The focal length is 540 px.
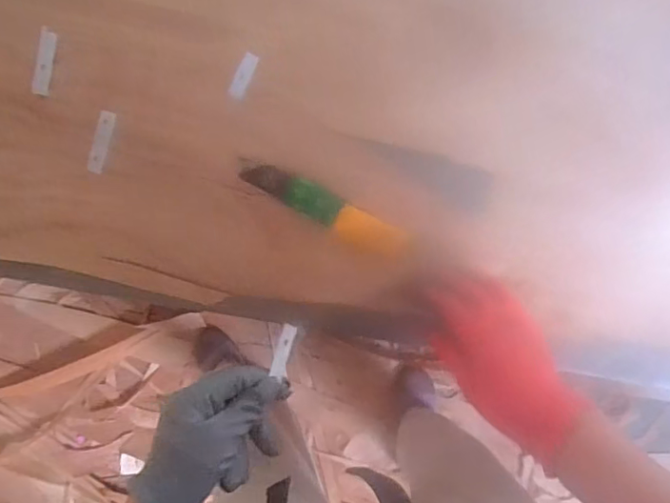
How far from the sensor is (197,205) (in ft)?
1.56

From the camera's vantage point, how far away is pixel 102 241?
47.0 cm

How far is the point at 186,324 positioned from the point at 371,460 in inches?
20.55

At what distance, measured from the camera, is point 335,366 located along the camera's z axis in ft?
3.96

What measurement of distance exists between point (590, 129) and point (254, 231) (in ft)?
1.08

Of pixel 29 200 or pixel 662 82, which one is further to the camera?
pixel 662 82

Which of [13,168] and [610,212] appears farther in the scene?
[610,212]

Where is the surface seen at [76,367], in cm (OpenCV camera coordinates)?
(-58.2, 26.0, 120.5)

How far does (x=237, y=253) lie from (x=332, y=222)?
9.1cm

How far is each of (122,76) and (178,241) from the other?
0.15 m

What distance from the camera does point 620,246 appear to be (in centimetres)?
50.8

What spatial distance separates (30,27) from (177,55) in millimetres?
131

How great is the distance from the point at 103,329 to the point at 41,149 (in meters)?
0.82

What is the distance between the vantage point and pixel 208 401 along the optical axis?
408 mm

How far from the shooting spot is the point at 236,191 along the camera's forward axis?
1.563 ft

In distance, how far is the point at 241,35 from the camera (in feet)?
1.53

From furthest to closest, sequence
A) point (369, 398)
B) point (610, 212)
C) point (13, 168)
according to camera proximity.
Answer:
point (369, 398) → point (610, 212) → point (13, 168)

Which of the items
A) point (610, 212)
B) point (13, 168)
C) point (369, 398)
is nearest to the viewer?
point (13, 168)

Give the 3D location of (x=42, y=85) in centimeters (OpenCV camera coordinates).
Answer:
(-25.2, -14.3, 46.1)

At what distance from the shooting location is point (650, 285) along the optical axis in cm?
50.6

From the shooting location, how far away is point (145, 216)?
474mm

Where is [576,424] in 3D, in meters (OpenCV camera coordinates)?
(0.177, 0.127, 0.392)
